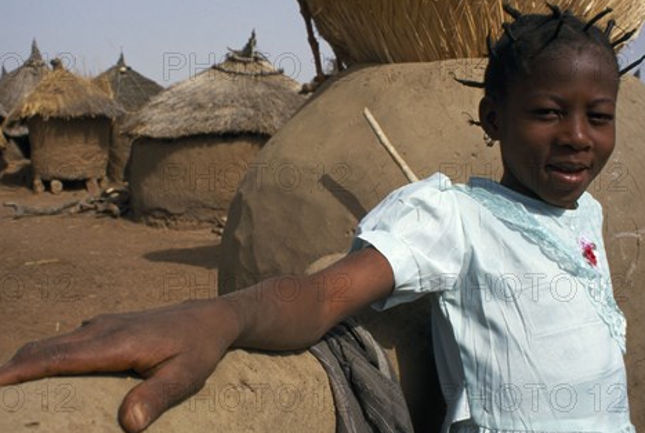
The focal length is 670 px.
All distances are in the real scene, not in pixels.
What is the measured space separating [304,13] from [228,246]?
0.98 metres

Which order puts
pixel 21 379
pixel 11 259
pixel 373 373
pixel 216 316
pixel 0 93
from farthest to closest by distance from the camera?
1. pixel 0 93
2. pixel 11 259
3. pixel 373 373
4. pixel 216 316
5. pixel 21 379

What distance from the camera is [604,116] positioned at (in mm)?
1392

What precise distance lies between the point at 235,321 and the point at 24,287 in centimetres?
642

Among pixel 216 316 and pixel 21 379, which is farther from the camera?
pixel 216 316

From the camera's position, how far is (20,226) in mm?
10851

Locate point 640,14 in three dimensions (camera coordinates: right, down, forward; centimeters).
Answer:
(109, -70, 236)

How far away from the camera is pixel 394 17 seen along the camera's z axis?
2.33m

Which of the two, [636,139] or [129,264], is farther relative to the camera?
[129,264]

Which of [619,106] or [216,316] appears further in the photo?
[619,106]

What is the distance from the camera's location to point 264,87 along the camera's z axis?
40.7 ft

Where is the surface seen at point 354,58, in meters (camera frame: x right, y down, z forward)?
(0.12, -0.60, 2.58)

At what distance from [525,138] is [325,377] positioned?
0.63 m

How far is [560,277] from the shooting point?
1.38 metres

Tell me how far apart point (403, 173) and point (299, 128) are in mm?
518

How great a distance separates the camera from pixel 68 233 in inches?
412

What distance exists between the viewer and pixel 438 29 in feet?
7.50

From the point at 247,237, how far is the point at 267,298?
1159mm

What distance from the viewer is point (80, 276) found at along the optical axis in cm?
742

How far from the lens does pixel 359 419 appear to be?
49.6 inches

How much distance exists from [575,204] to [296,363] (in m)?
0.77

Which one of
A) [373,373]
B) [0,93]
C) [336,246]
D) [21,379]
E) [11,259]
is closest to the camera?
[21,379]

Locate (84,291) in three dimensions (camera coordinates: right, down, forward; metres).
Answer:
(-2.42, 0.77, 6.77)
